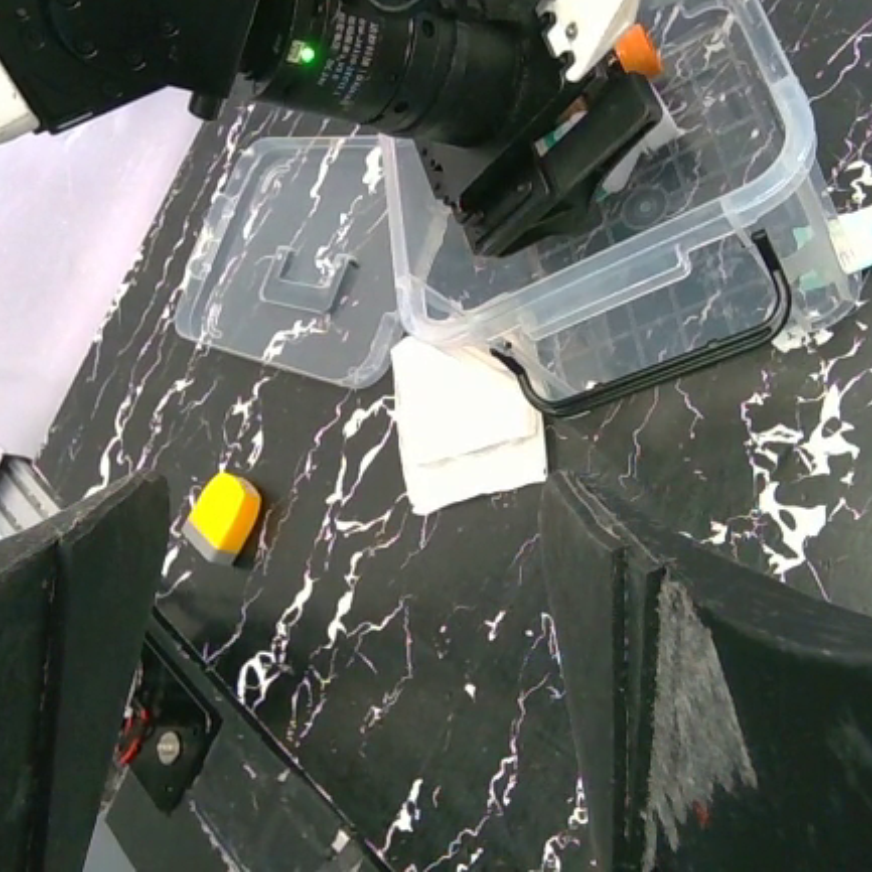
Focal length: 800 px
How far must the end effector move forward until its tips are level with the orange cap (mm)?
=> Roughly 309 mm ahead of the tips.
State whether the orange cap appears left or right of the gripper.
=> It's right for the orange cap.
